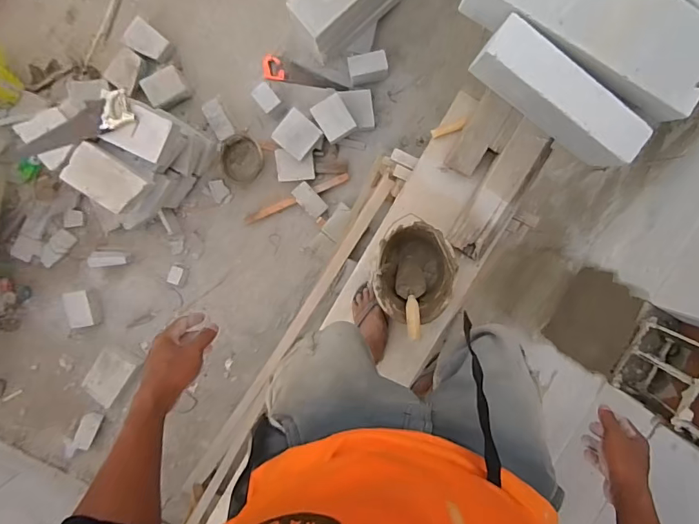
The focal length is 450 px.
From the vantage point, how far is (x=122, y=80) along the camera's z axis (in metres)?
2.586

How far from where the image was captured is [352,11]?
2309 millimetres

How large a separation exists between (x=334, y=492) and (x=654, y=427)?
2.642 ft

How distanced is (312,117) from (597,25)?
1.883 meters

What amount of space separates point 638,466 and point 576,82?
2.721 ft

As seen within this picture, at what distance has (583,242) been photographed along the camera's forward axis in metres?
1.451

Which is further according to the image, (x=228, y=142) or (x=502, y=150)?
(x=228, y=142)

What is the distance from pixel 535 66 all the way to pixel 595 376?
75.3cm

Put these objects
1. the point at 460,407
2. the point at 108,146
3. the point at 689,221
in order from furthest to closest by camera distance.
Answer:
the point at 108,146 → the point at 689,221 → the point at 460,407

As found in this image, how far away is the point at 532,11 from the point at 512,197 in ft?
1.520

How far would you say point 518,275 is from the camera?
1813 mm

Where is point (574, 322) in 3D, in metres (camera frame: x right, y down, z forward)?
(0.668, 0.179, 1.273)

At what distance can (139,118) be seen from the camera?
219.8 cm

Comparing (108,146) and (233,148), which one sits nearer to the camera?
(108,146)

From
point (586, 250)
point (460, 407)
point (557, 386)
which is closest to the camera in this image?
point (460, 407)

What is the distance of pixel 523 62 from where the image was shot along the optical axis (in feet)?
3.258

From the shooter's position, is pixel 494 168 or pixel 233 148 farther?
pixel 233 148

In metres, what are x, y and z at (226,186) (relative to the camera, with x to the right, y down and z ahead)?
(-0.706, -0.439, 2.800)

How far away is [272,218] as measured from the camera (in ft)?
9.284

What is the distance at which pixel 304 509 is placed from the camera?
0.947 ft

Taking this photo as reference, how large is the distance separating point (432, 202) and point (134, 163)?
1.613 m

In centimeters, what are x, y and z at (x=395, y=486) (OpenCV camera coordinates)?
(3.4, 16.2, 32.1)

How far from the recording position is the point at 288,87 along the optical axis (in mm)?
2757
